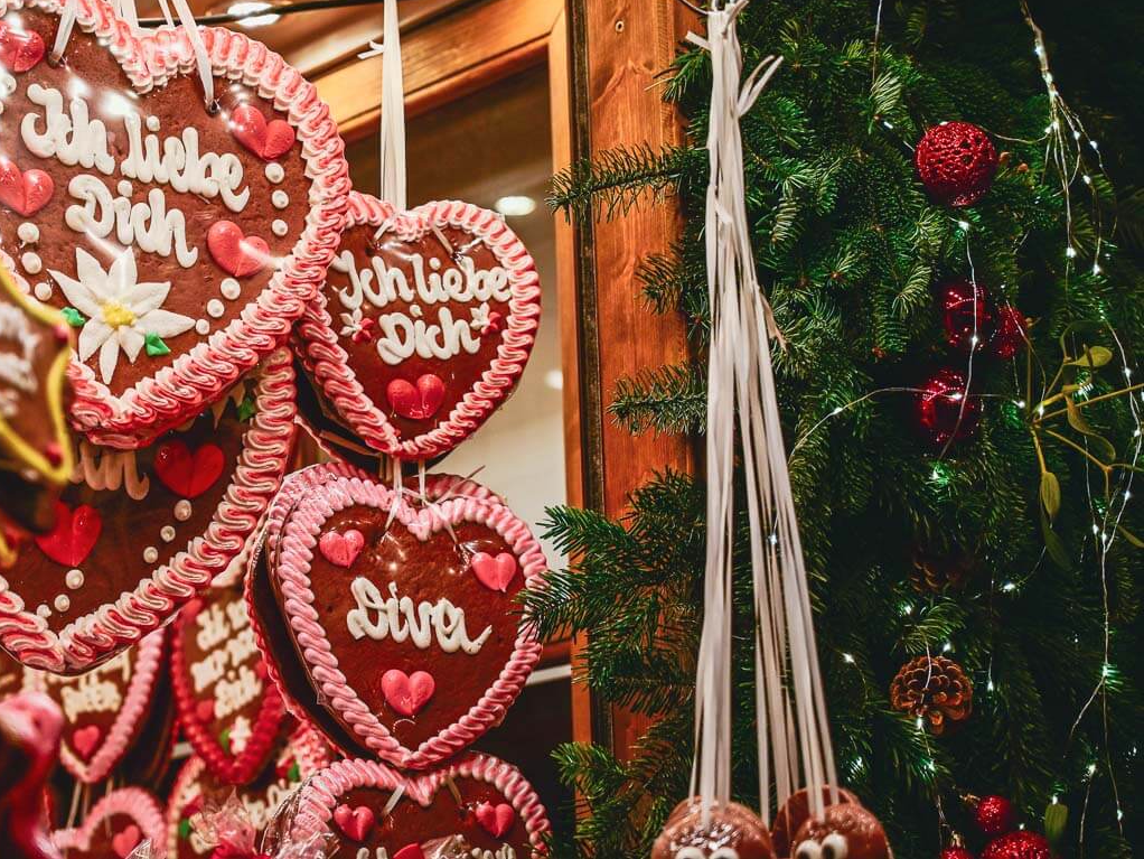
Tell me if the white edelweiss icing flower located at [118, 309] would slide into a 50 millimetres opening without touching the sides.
no
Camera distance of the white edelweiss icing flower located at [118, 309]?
1.704 metres
